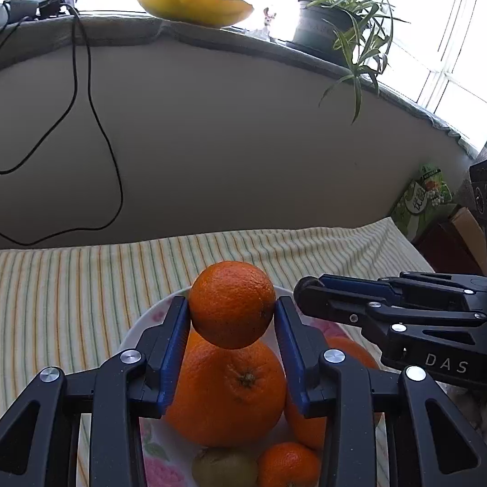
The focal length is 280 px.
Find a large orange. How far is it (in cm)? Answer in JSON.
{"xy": [231, 300], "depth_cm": 9.7}
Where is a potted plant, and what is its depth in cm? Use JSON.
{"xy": [347, 28], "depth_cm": 30.4}
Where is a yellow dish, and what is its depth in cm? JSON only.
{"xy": [193, 4], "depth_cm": 25.8}
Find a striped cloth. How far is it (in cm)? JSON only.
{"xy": [20, 322], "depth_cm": 15.8}
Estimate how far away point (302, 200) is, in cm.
57.4
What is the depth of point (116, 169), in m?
0.385
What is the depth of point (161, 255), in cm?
24.7
